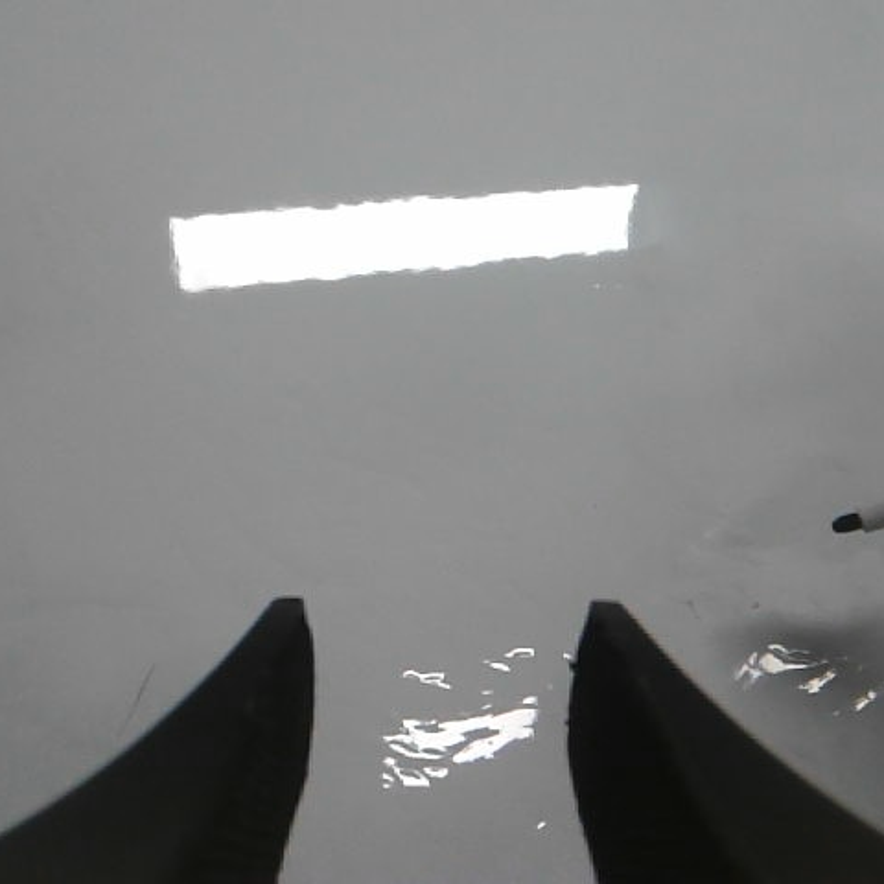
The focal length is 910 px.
How big is the sideways gap from the hand to the board at column 415, row 424, and which way?

To be in line with the board at column 415, row 424, the fingertips should slide 0.7 cm to the left.

Along the approach direction, how far is the board at column 415, row 424 past the fingertips?

Along the tool axis, the board at column 415, row 424 sits beyond the tool tip by 13.5 cm.

